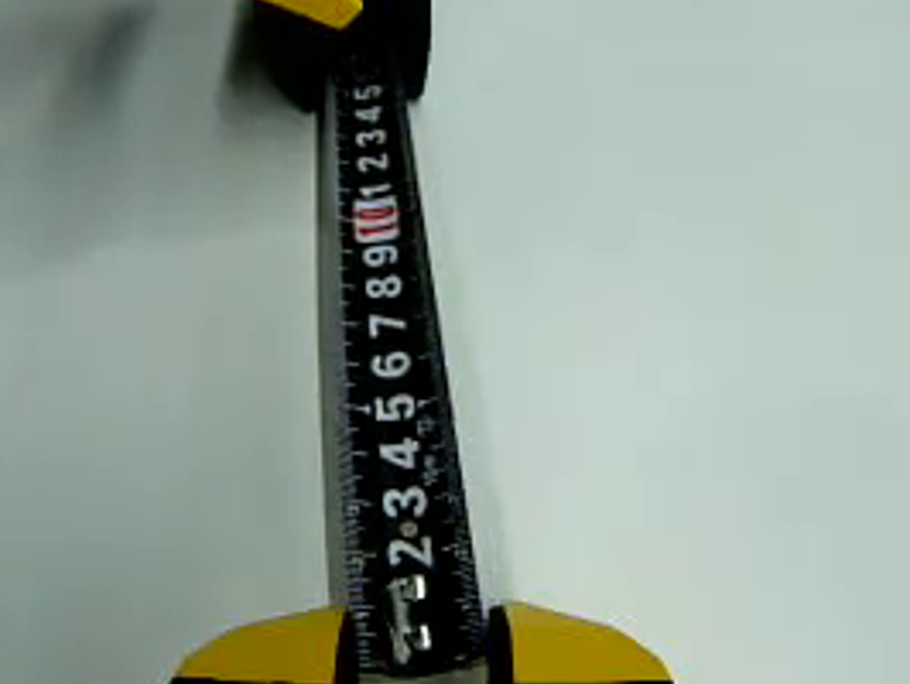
the tape measure range from camera - 11.1cm
the tape measure grasp width - 2.3cm
